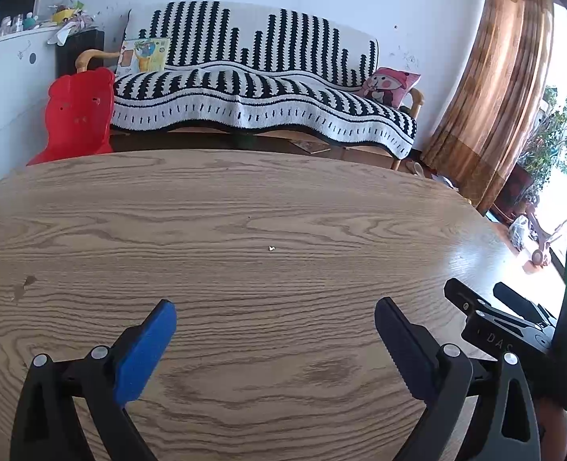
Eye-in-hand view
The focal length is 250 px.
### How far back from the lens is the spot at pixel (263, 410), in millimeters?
146 millimeters

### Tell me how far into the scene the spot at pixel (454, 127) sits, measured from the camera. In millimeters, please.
1701 millimeters

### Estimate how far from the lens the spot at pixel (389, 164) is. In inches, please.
51.0 inches

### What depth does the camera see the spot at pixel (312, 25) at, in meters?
1.114 meters

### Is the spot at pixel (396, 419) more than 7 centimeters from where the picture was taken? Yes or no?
Yes

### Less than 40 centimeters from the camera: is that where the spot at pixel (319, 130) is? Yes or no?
No

